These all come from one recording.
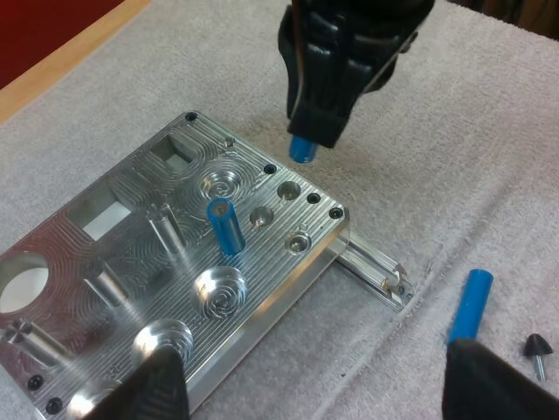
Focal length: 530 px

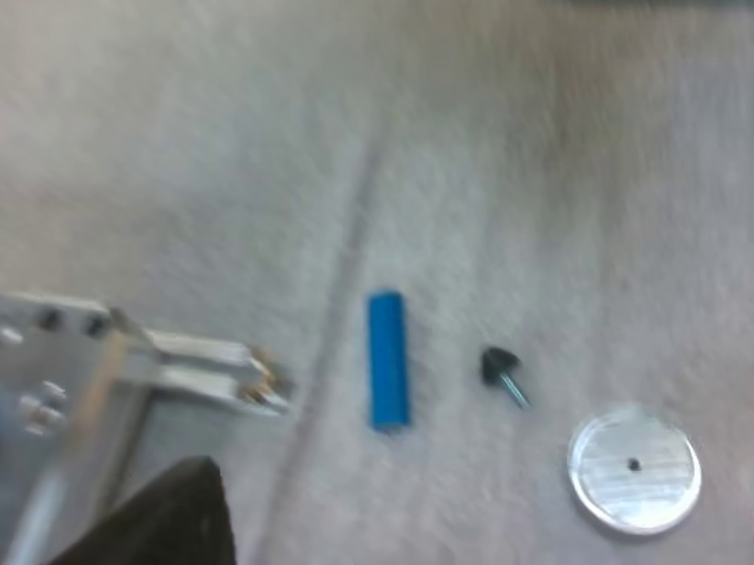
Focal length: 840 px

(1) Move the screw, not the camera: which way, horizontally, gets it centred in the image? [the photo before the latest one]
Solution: Left.
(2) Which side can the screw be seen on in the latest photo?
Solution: Right.
